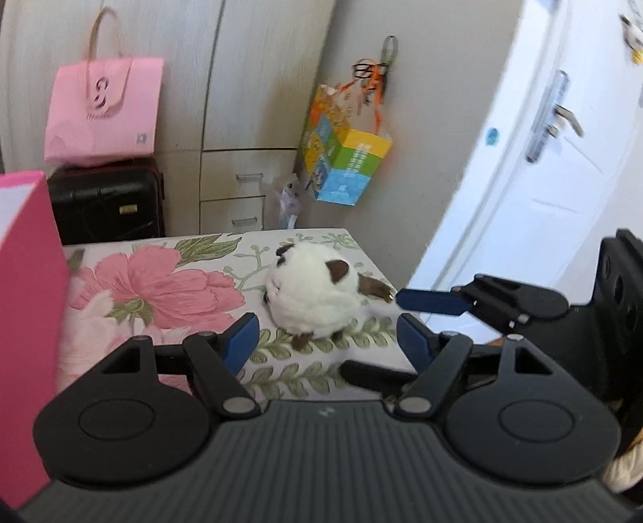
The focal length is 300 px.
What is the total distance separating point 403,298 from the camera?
8.52 inches

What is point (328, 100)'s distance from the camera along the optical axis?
65.6cm

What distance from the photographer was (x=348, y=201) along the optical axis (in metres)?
0.71

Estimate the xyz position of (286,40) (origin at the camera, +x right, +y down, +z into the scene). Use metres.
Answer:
(-0.115, -0.628, 0.745)

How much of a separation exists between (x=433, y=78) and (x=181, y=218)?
883 mm

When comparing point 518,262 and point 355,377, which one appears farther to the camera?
point 518,262

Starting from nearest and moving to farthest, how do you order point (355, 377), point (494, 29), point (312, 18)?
point (355, 377) < point (494, 29) < point (312, 18)

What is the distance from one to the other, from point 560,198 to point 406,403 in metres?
0.89

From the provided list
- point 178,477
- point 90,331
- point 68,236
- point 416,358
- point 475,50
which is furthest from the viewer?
point 68,236

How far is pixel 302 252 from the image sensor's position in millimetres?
220

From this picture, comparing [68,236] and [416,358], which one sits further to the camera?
[68,236]

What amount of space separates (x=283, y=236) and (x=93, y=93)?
0.64 m

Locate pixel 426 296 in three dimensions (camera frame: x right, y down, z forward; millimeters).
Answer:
(74, 35, 206)

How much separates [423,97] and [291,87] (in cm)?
50.2

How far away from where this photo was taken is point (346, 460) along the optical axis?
44 millimetres

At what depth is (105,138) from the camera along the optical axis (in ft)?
1.77

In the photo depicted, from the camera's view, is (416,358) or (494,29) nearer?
(416,358)

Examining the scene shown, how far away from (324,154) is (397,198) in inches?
7.68

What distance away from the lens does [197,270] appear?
0.27 metres

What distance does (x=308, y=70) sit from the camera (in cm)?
84.9

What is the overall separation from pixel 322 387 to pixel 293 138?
92.8 cm

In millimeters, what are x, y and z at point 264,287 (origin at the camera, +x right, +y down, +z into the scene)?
(-57, 37, 278)

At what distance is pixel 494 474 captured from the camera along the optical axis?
0.04 metres
